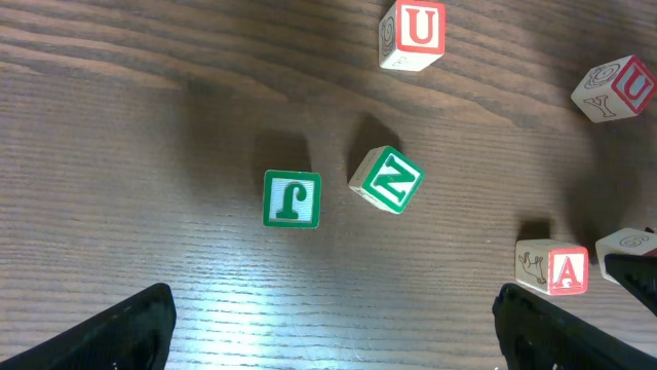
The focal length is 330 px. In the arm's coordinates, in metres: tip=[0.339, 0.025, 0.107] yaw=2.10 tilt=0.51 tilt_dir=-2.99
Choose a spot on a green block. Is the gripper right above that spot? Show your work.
Green block: at (293, 188)
Where the gripper would land: (291, 241)
Gap right in the picture ~ -0.003 m
Gap up in the picture ~ 0.033 m
Picture right, in the arm's axes = (cos(yaw), sin(yaw)) = (cos(2.10), sin(2.10)) = (-0.505, 0.863)
Picture up, in the arm's axes = (-sin(yaw), cos(yaw)) = (-0.863, -0.505)
Move = gap right * picture right + gap up * picture up = -0.003 * (-0.505, 0.863) + 0.033 * (-0.863, -0.505) = (-0.027, -0.019) m
Goal = tip + move = (0.339, 0.025) + (-0.027, -0.019) = (0.312, 0.006) m
Length of the move = sqrt((-0.027)**2 + (-0.019)**2) = 0.033 m
Lined up (within 0.02 m)? 0.033 >= 0.02, so no
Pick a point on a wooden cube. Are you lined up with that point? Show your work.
Wooden cube: at (628, 242)
Where the gripper would land: (291, 241)
Gap right in the picture ~ 0.227 m
Gap up in the picture ~ -0.001 m
Picture right, in the arm's axes = (cos(yaw), sin(yaw)) = (cos(2.10), sin(2.10)) = (-0.505, 0.863)
Picture up, in the arm's axes = (-sin(yaw), cos(yaw)) = (-0.863, -0.505)
Move = gap right * picture right + gap up * picture up = 0.227 * (-0.505, 0.863) + (-0.001) * (-0.863, -0.505) = (-0.114, 0.196) m
Goal = tip + move = (0.339, 0.025) + (-0.114, 0.196) = (0.225, 0.221) m
Length of the move = sqrt((-0.114)**2 + 0.196**2) = 0.227 m
Lined up (within 0.02 m)? 0.227 >= 0.02, so no
